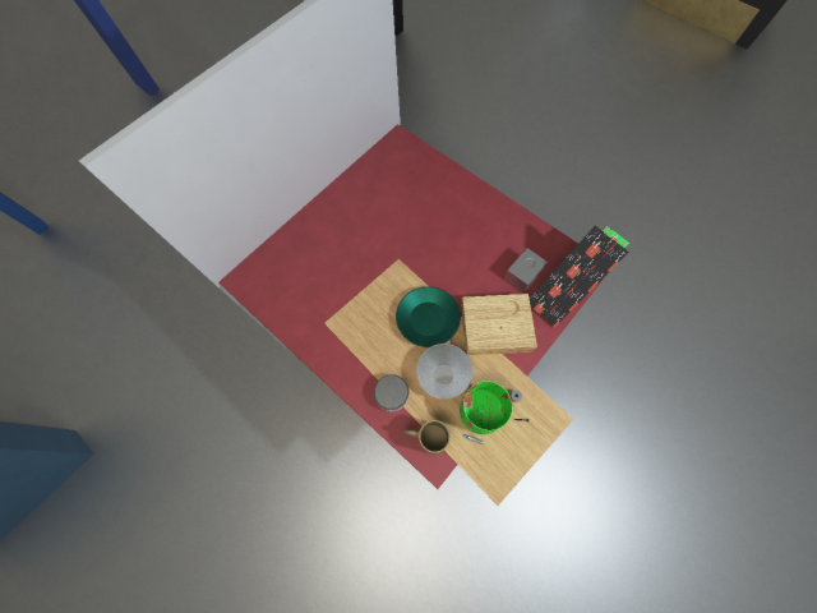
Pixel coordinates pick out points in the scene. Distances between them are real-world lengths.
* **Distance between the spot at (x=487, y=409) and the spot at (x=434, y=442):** 0.148 m
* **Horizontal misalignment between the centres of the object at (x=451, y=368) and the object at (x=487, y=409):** 0.126 m
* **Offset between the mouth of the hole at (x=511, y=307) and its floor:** 0.008 m
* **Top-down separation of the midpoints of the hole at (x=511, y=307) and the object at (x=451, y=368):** 0.234 m
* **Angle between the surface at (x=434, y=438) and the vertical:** 90°
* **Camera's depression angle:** 68°
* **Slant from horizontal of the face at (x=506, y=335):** 1°
